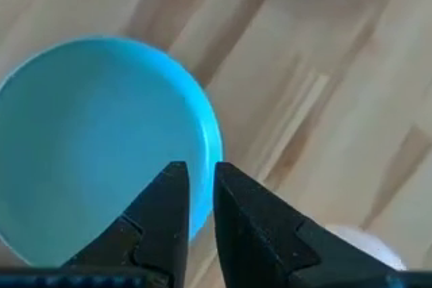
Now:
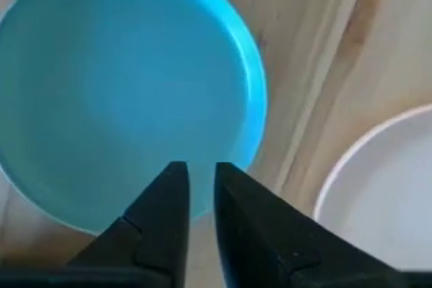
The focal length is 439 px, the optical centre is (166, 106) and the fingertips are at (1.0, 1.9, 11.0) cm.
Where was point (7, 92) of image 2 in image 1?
[7, 119]
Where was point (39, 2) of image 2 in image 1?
[64, 57]
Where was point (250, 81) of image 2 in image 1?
[207, 170]
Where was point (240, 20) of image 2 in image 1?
[214, 119]
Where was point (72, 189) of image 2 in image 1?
[30, 220]
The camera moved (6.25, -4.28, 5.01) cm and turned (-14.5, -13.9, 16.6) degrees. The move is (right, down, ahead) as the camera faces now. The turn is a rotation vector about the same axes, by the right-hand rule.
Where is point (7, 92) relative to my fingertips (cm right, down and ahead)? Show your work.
Match in image 1: (7, 119)
Lens distortion: small
With the camera's turn undone = (7, 119) rotated by (14.5, 13.9, -16.6) degrees = (112, 38)
Parallax in x = 112 - 7 = 105 px
Pixels from centre = 112 - 166 = -54 px
Depth = (focal length * move right - pixels from centre * move ahead) / parallax = (439 * 6.25 - (-54) * 5.01) / 105 = (2743.75 - (-270.54)) / 105 = 3014.29 / 105 = 28.7 cm
Right of the camera = (x - centre x) * depth / focal length = (7 - 166) * 28.7 / 439 = -10.4 cm
Down from the camera = (y - centre y) * depth / focal length = (92 - 106) * 28.7 / 439 = -0.9 cm
Offset = (right, down, depth) - fingertips = (-10.4, -0.9, 28.7) - (1.0, 1.9, 11.0) = (-11.4, -2.8, 17.7) cm
Between the fingers? no
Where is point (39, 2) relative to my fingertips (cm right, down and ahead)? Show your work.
Match in image 1: (64, 57)
Lens distortion: small
With the camera's turn undone = (64, 57) rotated by (14.5, 13.9, -16.6) degrees = (143, -39)
Parallax in x = 143 - 39 = 104 px
Pixels from centre = 143 - 166 = -23 px
Depth = (focal length * move right - pixels from centre * move ahead) / parallax = (439 * 6.25 - (-23) * 5.01) / 104 = (2743.75 - (-115.23)) / 104 = 2858.98 / 104 = 27.5 cm
Right of the camera = (x - centre x) * depth / focal length = (39 - 166) * 27.5 / 439 = -8.0 cm
Down from the camera = (y - centre y) * depth / focal length = (2 - 106) * 27.5 / 439 = -6.5 cm
Offset = (right, down, depth) - fingertips = (-8.0, -6.5, 27.5) - (1.0, 1.9, 11.0) = (-9.0, -8.4, 16.5) cm
Between the fingers? no
